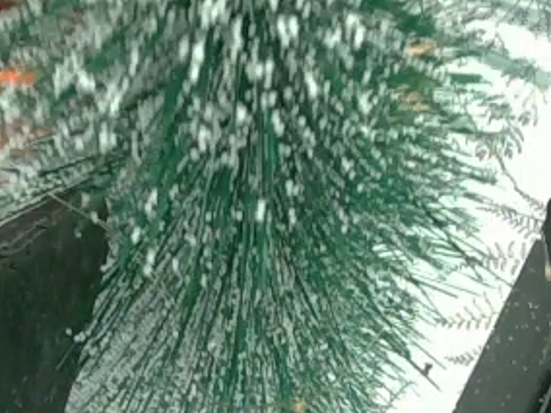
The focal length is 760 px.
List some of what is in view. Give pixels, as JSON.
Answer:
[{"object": "bristles", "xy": [270, 24]}]

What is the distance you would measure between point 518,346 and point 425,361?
2.05 inches

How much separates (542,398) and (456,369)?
4.6cm

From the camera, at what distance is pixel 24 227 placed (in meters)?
0.123

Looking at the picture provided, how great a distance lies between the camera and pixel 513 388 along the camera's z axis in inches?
15.25

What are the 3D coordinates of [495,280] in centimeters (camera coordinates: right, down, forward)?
(11.9, 4.0, 41.0)

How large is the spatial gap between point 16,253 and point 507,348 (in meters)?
0.331

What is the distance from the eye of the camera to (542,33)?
0.487 m

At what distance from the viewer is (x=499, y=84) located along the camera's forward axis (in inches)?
18.28

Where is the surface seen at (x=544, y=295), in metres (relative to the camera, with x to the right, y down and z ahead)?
(0.147, 0.048, 0.412)

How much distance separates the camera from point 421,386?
1.255ft

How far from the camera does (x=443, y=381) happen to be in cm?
38.4

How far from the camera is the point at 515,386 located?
1.273 feet

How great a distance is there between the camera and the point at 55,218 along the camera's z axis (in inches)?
5.08
